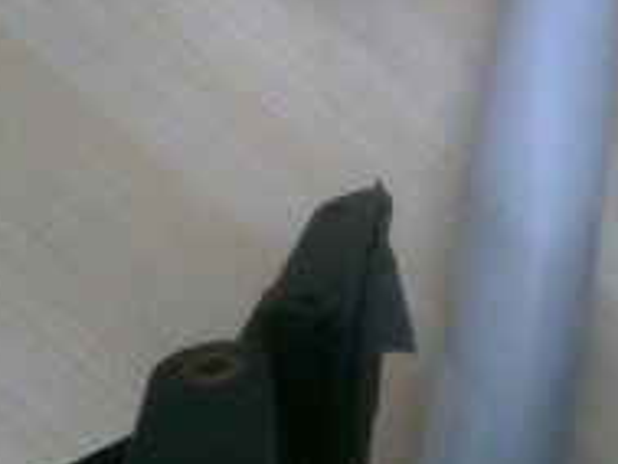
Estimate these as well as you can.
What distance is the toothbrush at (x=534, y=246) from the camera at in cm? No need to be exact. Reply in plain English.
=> 12 centimeters.
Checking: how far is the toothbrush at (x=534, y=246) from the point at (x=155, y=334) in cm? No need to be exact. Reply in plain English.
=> It comes to 8 centimeters.
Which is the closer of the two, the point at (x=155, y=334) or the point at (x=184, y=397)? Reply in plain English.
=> The point at (x=184, y=397) is the nearer one.
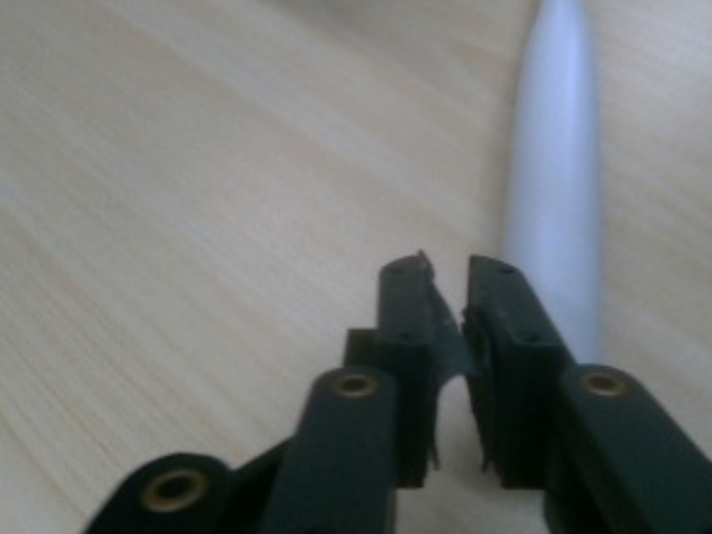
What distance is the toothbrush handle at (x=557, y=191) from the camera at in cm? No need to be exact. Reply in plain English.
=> 15 centimeters.
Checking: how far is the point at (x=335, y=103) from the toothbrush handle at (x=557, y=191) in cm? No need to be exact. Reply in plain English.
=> It comes to 8 centimeters.
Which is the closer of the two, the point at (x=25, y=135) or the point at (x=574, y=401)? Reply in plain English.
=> The point at (x=574, y=401) is the nearer one.
